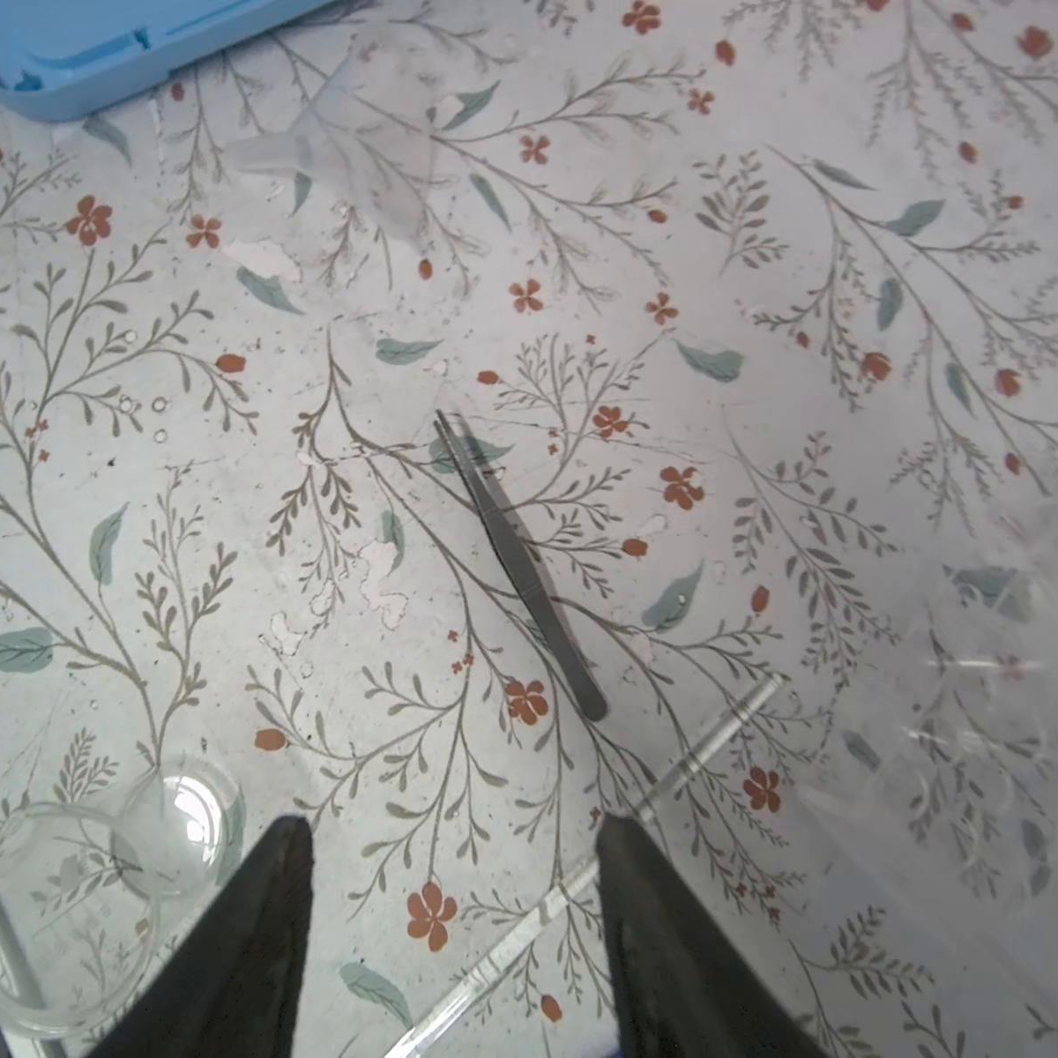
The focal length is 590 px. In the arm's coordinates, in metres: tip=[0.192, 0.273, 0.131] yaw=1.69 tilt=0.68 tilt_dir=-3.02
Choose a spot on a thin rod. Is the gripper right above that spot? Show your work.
Thin rod: at (723, 731)
Spot straight below the gripper: (450, 742)
Error right in the picture ~ 0.096 m
Error up in the picture ~ 0.004 m
Picture right, in the arm's axes = (cos(yaw), sin(yaw)) = (cos(1.69), sin(1.69)) = (-0.119, 0.993)
Picture up, in the arm's axes = (-sin(yaw), cos(yaw)) = (-0.993, -0.119)
Move = error right * picture right + error up * picture up = 0.096 * (-0.119, 0.993) + 0.004 * (-0.993, -0.119) = (-0.015, 0.095) m
Target = tip + move = (0.192, 0.273) + (-0.015, 0.095) = (0.177, 0.368) m
Length of the move = sqrt((-0.015)**2 + 0.095**2) = 0.096 m
Lined up (within 0.02 m)? 0.096 >= 0.02, so no
